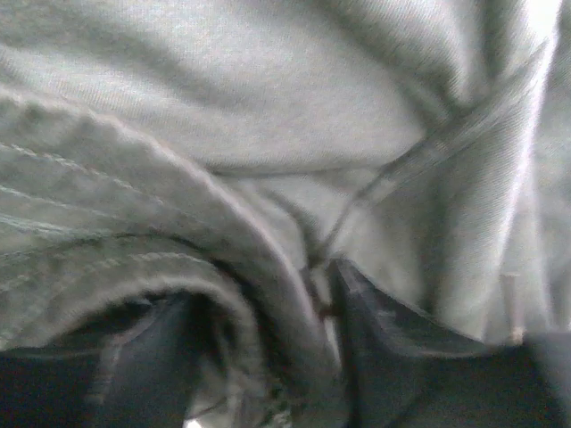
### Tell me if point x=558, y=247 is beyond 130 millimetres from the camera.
yes

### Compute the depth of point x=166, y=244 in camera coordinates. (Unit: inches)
4.3 inches

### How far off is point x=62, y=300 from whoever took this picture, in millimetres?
99 millimetres

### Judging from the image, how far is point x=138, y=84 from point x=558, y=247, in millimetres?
177 millimetres

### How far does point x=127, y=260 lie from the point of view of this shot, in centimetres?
10.3 centimetres

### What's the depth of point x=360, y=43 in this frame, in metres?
0.096 metres

